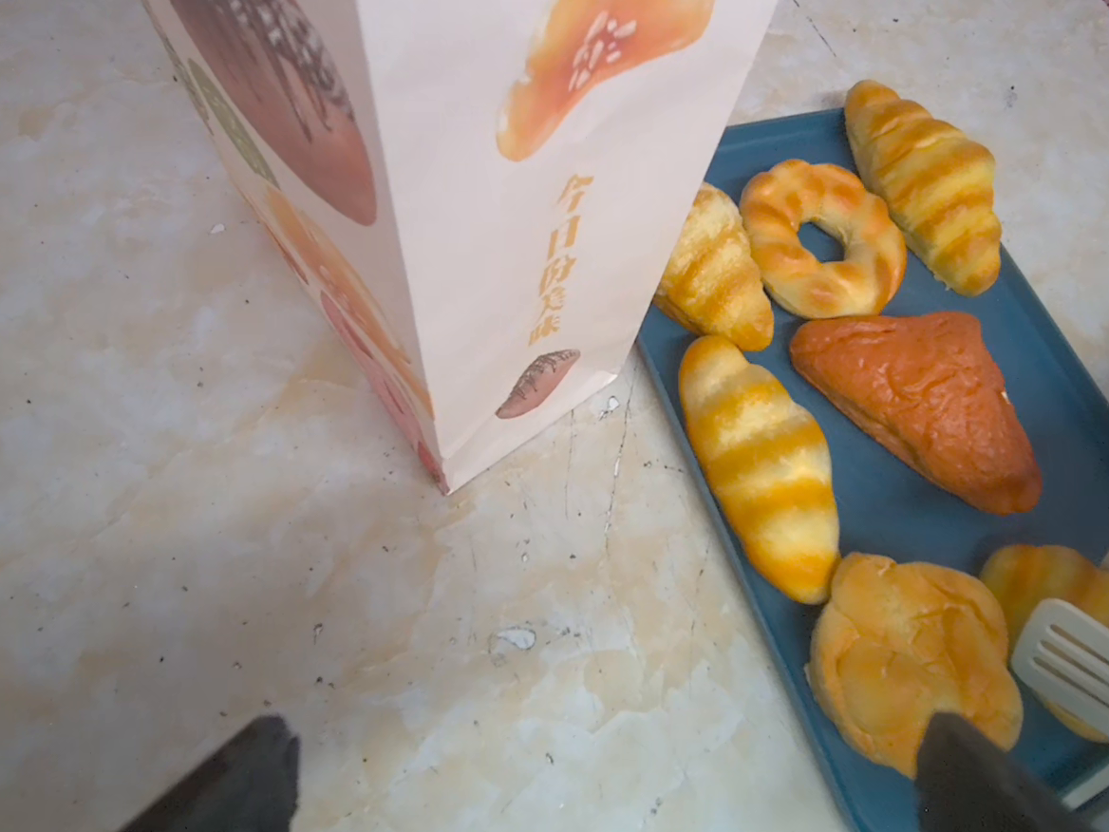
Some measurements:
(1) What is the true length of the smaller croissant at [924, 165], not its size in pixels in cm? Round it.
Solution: 15 centimetres
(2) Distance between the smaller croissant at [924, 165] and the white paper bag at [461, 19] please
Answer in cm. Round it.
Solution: 37 centimetres
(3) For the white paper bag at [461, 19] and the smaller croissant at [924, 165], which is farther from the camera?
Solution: The smaller croissant
